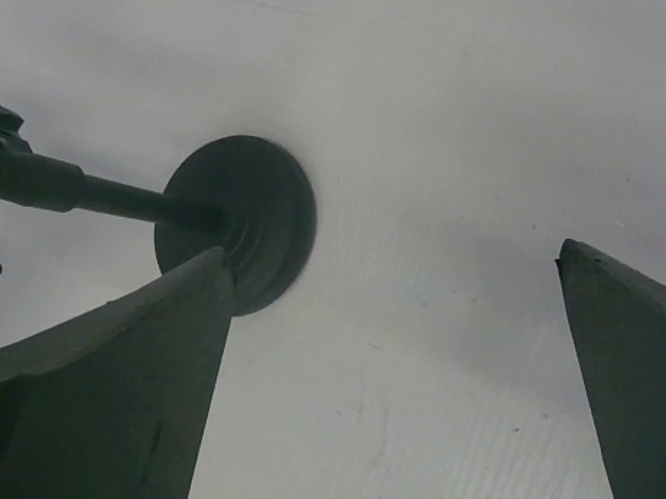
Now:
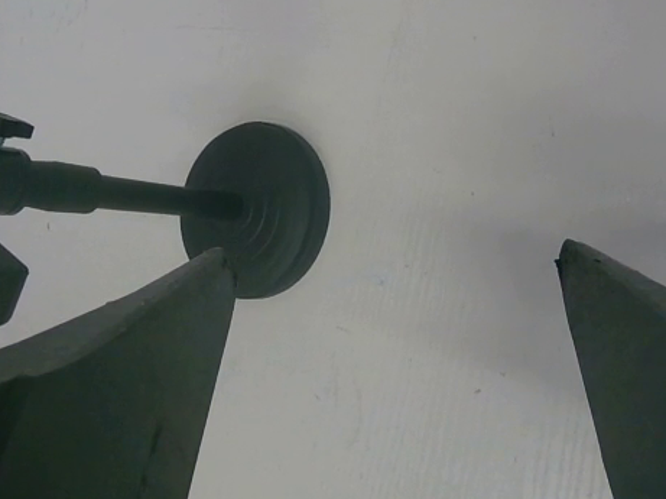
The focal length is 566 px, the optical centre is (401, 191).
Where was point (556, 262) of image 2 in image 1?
on the gripper
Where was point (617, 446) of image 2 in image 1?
on the gripper
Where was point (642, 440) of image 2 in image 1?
on the gripper
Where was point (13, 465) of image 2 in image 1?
on the gripper
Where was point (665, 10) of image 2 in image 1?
out of view
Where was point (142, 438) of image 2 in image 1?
on the gripper
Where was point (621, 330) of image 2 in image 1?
on the gripper
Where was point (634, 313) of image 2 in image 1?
on the gripper
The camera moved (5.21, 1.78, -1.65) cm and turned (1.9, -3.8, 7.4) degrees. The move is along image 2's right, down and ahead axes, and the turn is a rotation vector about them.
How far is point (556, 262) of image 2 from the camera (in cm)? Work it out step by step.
Match in image 1: it moves with the camera, so can't triangulate
Depth ≈ 27.0 cm
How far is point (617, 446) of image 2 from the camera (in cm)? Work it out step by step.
Match in image 1: it moves with the camera, so can't triangulate
Depth ≈ 11.2 cm
